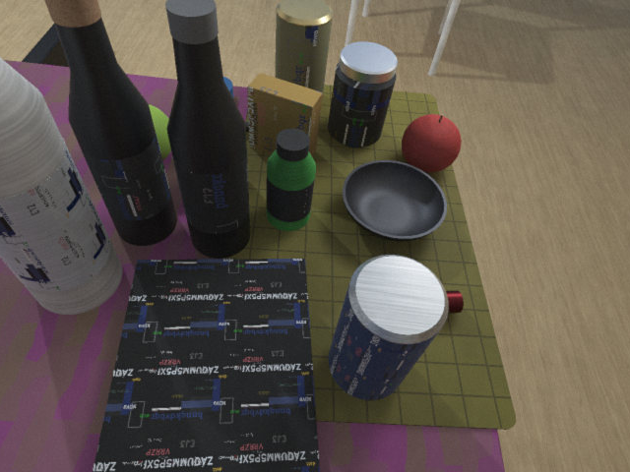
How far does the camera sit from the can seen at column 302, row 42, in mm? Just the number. 505
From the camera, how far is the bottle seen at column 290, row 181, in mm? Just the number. 401
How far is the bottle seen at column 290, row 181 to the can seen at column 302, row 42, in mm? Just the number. 202
